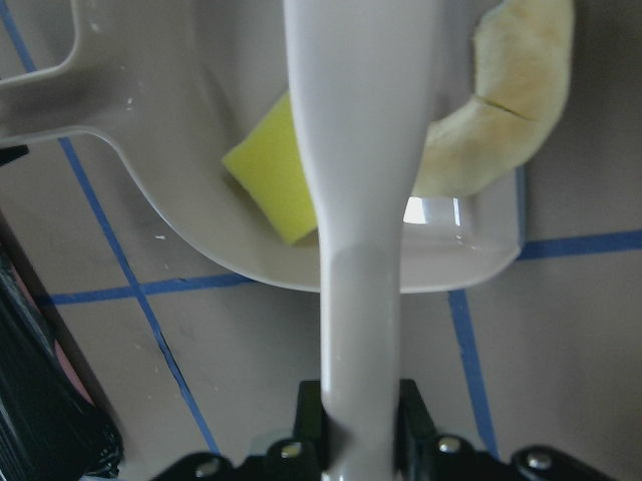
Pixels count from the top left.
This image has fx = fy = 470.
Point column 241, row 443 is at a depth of 0.39 m.
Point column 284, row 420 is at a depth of 0.36 m.
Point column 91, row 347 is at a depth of 0.42 m.
